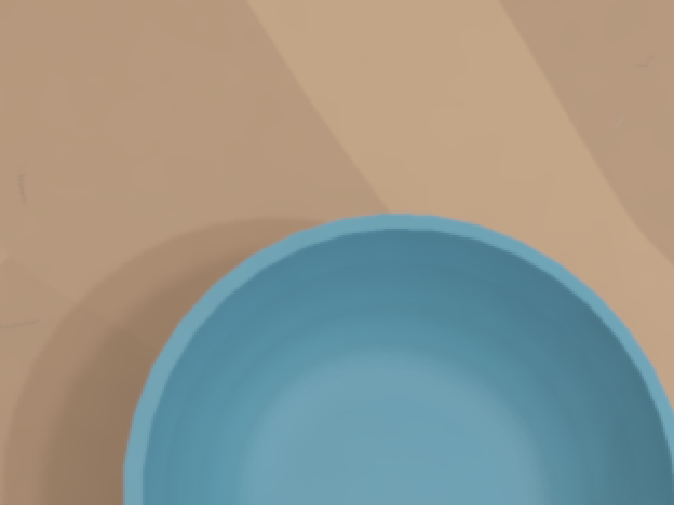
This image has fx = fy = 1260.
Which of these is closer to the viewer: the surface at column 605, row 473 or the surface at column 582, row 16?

surface at column 605, row 473

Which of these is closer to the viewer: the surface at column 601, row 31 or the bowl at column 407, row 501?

bowl at column 407, row 501

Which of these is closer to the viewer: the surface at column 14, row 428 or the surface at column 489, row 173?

surface at column 14, row 428

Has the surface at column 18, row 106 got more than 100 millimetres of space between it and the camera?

yes

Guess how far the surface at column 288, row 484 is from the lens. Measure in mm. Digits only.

235

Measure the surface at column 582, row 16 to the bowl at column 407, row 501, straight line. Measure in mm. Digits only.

120

